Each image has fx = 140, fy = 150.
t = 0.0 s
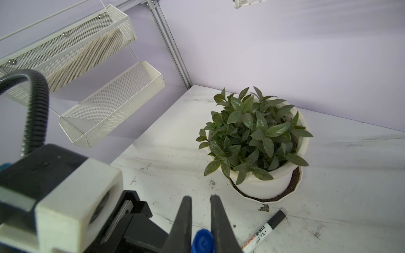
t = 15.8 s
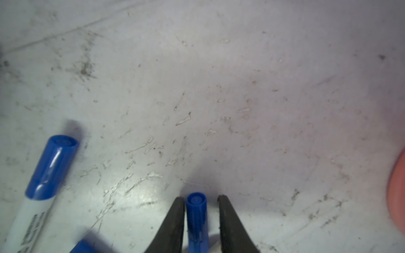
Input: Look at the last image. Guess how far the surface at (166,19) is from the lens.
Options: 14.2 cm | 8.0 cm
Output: 8.0 cm
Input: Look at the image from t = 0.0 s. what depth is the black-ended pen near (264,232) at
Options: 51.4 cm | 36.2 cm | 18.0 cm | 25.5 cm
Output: 25.5 cm
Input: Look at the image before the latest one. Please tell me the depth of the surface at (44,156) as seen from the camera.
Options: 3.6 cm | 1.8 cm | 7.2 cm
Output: 7.2 cm
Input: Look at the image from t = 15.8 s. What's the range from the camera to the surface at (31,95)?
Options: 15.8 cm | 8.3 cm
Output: 8.3 cm
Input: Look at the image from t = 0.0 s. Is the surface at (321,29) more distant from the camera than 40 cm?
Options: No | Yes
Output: No
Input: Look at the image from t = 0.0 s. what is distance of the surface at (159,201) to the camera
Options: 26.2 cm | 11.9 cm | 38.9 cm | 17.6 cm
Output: 38.9 cm
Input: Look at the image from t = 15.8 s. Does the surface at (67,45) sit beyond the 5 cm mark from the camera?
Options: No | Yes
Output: Yes
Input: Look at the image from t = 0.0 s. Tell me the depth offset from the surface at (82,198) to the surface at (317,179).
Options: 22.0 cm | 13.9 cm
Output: 22.0 cm
